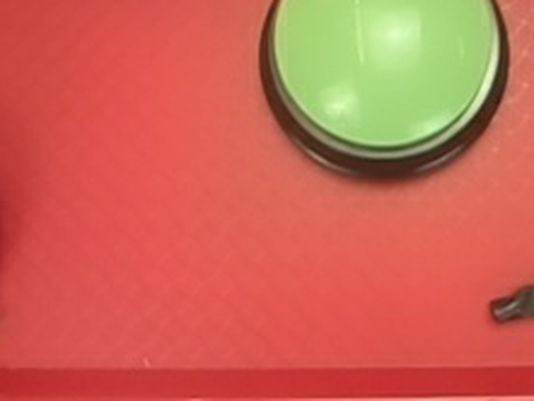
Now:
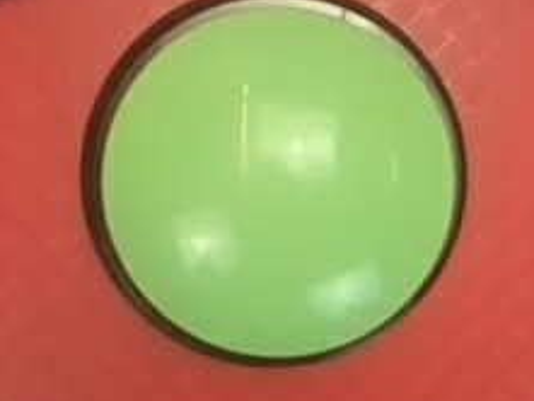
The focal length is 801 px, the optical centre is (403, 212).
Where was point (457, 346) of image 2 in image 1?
[519, 170]
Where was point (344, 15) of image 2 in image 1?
out of view
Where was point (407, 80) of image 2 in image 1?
out of view
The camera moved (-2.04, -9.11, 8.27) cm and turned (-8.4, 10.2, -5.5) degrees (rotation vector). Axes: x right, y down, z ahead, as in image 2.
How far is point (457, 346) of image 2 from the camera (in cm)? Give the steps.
Same point in image 1: (519, 170)
Lens distortion: small
Without the rotation = (519, 170) rotated by (8.4, -10.2, 5.5) degrees = (386, 56)
Disparity in y = 56 - 346 = -290 px
Pixels from centre = 56 - 212 = -156 px
Depth = (focal length × move down - pixels from centre × move ahead) / disparity = (801 × (-9.11) - (-156) × 8.27) / (-290) = (-7297.11 - (-1290.12)) / (-290) = -6006.99 / (-290) = 20.7 cm
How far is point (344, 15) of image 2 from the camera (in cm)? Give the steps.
Same point in image 1: out of view, so can't triangulate
Depth by eye ≈ 16.9 cm
